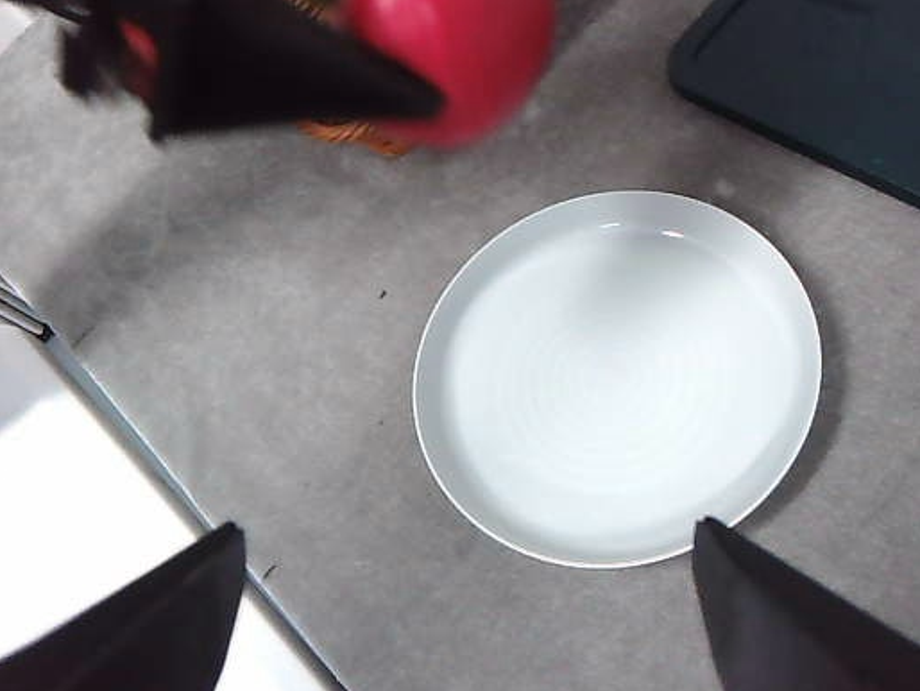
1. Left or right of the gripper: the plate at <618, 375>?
right
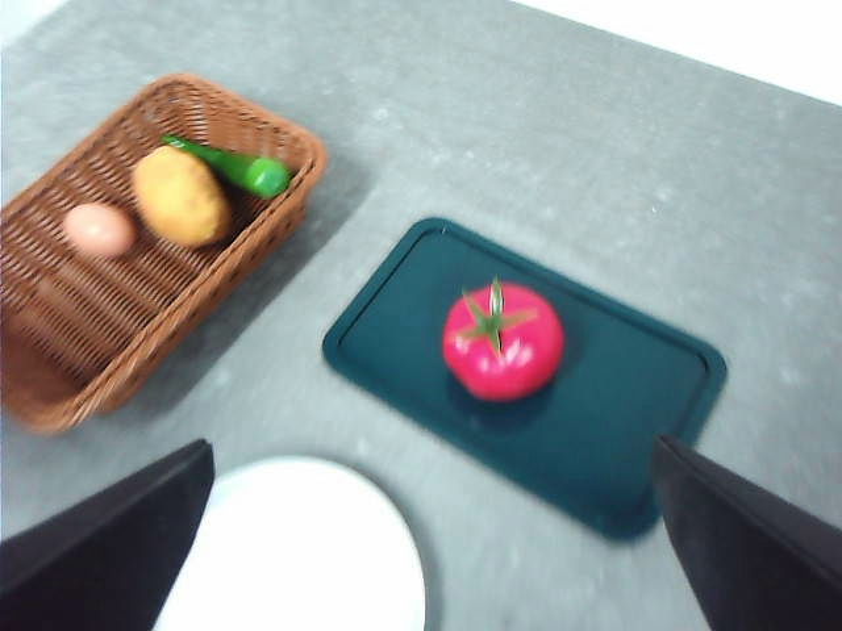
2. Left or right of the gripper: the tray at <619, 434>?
right
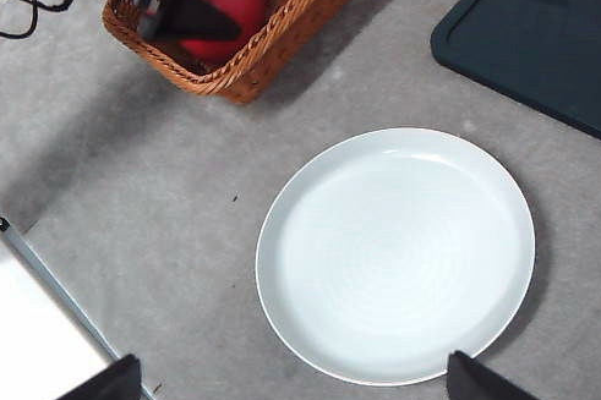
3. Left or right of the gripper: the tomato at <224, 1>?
left
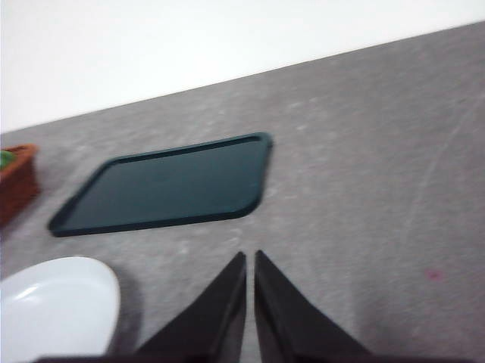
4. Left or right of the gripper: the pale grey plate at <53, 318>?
left
